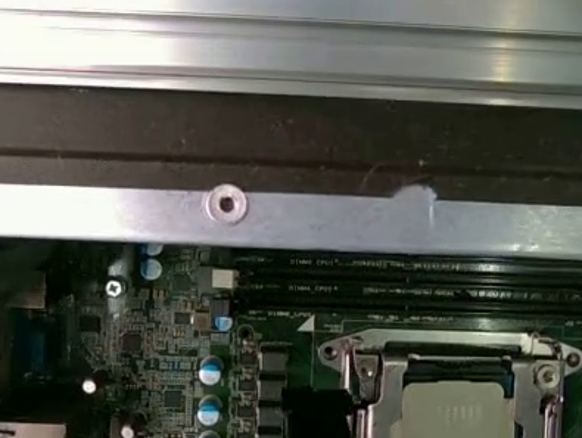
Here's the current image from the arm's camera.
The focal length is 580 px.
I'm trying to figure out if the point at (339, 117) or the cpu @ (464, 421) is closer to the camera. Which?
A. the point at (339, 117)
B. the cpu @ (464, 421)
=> A
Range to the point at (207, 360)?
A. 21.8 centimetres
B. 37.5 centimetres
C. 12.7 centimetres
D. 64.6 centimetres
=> A
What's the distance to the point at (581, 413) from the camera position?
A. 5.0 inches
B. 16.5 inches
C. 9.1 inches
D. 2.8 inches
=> C
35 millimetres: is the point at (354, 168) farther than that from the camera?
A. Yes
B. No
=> A
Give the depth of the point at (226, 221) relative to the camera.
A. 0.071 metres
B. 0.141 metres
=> A
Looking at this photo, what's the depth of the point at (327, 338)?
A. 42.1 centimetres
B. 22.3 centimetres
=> B
